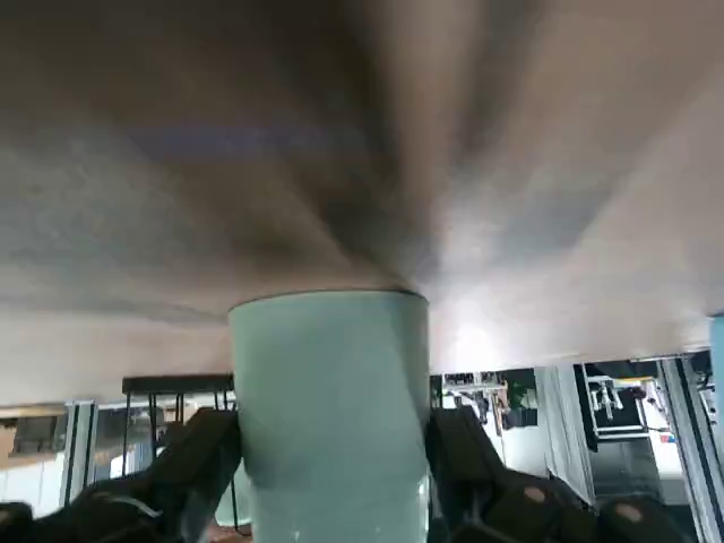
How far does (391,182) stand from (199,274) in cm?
6.1

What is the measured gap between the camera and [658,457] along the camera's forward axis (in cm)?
603.9

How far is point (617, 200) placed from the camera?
0.266 ft

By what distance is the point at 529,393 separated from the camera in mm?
6783

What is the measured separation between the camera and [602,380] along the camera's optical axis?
6939 millimetres

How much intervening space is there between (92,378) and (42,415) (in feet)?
9.214

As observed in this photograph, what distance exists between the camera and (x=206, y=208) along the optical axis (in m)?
0.072

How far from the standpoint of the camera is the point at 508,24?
1.64 inches

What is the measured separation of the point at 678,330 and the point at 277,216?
1.237 ft

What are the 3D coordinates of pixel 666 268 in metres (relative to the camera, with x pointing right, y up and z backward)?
(0.094, 0.002, -0.136)

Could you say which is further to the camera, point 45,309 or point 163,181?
point 45,309

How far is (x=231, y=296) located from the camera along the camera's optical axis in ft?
0.426

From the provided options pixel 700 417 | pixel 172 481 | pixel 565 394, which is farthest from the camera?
pixel 565 394

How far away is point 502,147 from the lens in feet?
0.198

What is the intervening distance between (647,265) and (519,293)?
0.133 feet

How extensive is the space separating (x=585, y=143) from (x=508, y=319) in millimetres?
165

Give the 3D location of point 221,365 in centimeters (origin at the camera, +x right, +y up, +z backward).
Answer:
(-11.7, -7.3, -35.5)

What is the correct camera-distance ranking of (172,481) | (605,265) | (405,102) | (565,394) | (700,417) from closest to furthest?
(405,102) → (172,481) → (605,265) → (700,417) → (565,394)

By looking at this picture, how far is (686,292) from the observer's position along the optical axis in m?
0.178

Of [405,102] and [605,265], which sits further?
[605,265]

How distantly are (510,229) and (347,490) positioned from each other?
0.252 feet

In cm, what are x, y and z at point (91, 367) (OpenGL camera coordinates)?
(-18.6, -6.2, -29.4)

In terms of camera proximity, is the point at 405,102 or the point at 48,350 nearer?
the point at 405,102
